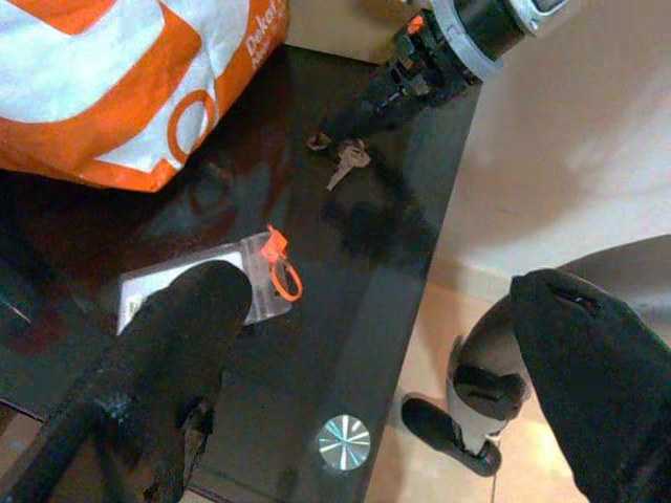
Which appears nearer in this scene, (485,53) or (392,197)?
(485,53)

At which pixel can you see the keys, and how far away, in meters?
[342, 158], 0.361 meters

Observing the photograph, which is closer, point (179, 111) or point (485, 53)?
point (485, 53)

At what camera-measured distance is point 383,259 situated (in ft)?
1.009

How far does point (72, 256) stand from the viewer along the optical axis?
299mm

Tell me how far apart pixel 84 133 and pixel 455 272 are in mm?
794

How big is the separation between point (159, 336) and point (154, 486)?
0.022 m

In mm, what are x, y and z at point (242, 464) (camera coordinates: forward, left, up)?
(232, 51, -115)

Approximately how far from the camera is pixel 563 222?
29.52 inches

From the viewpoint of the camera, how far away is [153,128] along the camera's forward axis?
0.990 ft

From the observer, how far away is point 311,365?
0.862ft

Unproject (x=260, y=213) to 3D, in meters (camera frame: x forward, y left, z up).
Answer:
(0.326, 0.058, 0.031)

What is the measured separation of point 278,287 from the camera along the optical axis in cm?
27.3

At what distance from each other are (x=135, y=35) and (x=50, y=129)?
77mm

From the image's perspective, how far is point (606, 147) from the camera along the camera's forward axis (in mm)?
605

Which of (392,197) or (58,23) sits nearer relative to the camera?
(58,23)

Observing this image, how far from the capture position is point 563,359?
79mm

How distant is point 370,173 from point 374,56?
0.175m
